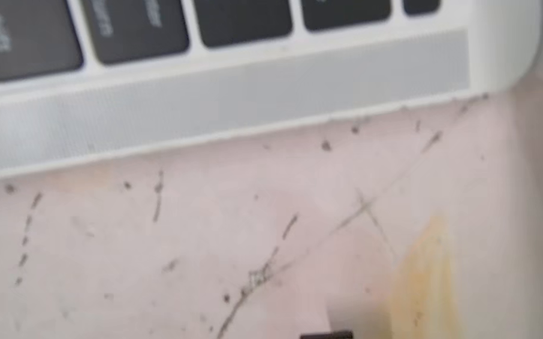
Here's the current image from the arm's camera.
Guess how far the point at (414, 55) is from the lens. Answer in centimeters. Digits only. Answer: 7.5
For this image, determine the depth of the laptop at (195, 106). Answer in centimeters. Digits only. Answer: 7.9
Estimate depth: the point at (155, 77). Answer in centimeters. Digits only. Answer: 7.8
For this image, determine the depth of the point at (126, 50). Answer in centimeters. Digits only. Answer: 7.7
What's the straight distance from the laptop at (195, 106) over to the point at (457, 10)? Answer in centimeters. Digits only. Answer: 5.2
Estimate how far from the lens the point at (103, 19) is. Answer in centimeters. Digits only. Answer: 7.6
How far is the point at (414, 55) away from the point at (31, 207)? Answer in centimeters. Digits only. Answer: 8.5
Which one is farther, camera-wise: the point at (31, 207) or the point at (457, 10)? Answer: point at (31, 207)
